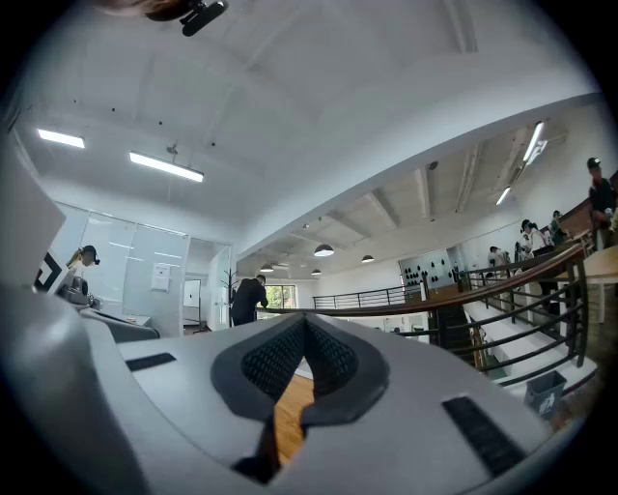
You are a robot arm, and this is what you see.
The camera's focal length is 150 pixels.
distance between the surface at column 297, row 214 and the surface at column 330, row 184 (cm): 61
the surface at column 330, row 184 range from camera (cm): 166
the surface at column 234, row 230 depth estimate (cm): 332
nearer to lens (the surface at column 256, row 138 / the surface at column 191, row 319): surface at column 256, row 138
